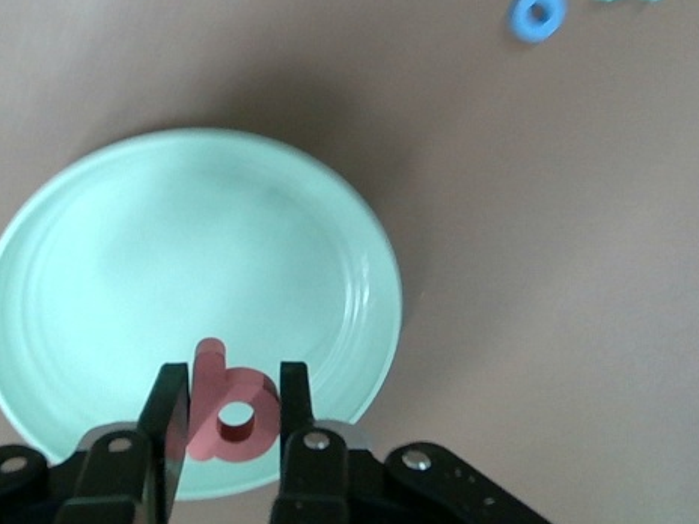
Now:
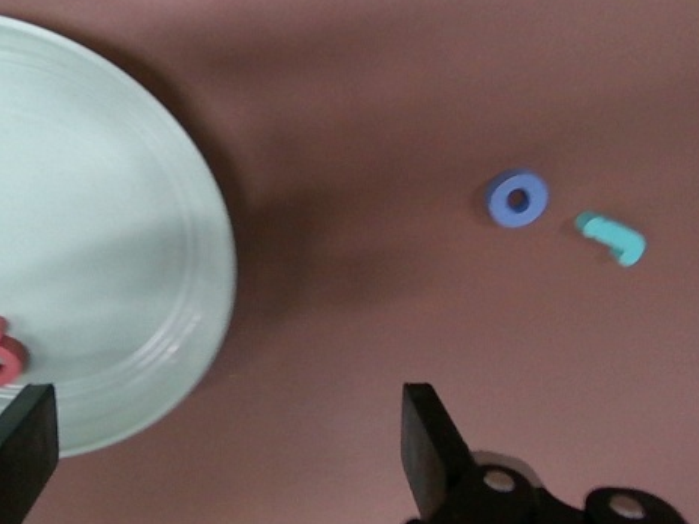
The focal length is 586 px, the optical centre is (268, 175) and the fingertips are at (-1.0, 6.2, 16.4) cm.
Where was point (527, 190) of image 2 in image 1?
out of view
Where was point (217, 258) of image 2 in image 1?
[350, 210]
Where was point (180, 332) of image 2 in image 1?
[361, 282]
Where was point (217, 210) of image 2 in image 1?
[330, 181]
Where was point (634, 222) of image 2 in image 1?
out of view
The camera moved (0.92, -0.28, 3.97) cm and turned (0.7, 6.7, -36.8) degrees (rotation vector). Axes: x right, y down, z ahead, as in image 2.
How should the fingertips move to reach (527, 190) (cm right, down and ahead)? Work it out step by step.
Match in image 1: out of view, so can't triangulate
Depth ≈ 24.8 cm
Right of the camera = (x − centre x) × depth / focal length = (527 − 268) × 24.8 / 586 = 11.0 cm
Down from the camera = (y − centre y) × depth / focal length = (190 − 175) × 24.8 / 586 = 0.6 cm
Offset = (right, down, depth) − fingertips = (11.0, 0.6, 24.8) − (-1.0, 6.2, 16.4) = (12.0, -5.6, 8.4) cm
Between the fingers? no
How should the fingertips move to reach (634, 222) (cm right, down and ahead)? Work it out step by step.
Match in image 1: out of view, so can't triangulate
Depth ≈ 26.2 cm
Right of the camera ≈ 16.6 cm
Down from the camera ≈ 2.1 cm
Offset = (right, down, depth) − fingertips = (16.6, 2.1, 26.2) − (-1.0, 6.2, 16.4) = (17.6, -4.1, 9.8) cm
Between the fingers? no
